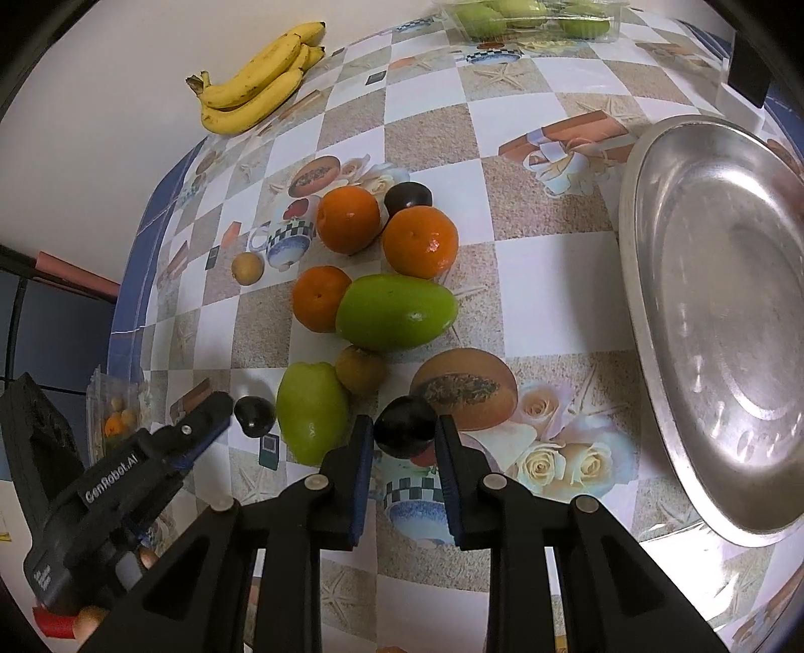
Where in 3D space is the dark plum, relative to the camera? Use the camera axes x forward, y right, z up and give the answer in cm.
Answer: [11.7, 0.2, -3.2]
